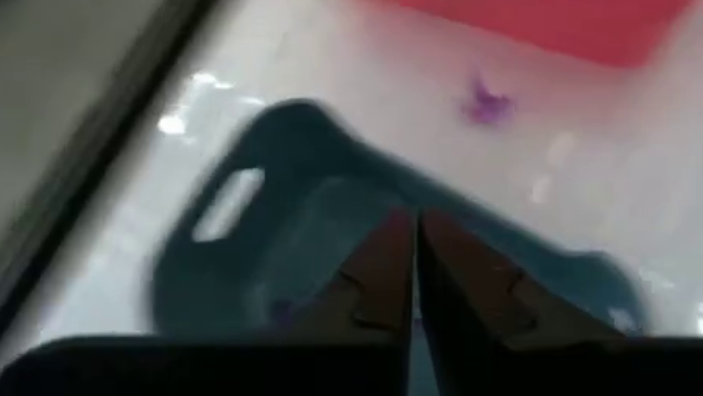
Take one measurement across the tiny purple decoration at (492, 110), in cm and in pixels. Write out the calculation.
Physical size ≈ 1.9 cm
Opposite edges: (472, 95), (505, 120)
Size in the image = √((505 - 472)² + (120 - 95)²) = 41 px
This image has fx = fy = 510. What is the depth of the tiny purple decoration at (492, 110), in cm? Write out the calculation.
Distance from the camera = focal length · physical size / size in the image = 510 · 1.9 / 41 = 23.6 cm
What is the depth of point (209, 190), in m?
0.194
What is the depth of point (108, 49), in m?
1.609
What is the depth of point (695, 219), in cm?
19.1
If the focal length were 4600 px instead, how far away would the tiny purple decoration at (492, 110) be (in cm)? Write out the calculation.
Distance from the camera = focal length · physical size / size in the image = 4600 · 1.9 / 41 = 213.2 cm
